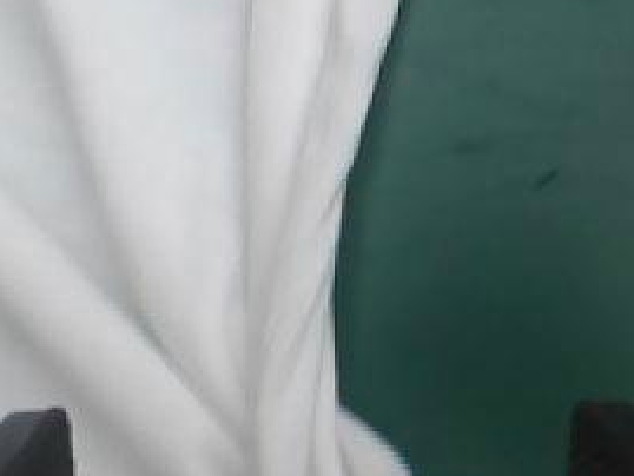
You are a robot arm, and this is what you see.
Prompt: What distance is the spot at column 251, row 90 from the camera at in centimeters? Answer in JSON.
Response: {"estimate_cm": 25.6}

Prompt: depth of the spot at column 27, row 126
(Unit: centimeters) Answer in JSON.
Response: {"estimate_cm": 26.1}

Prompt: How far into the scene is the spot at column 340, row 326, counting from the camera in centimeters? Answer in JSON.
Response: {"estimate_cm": 25.9}

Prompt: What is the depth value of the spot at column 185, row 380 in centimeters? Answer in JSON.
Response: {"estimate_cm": 26.4}

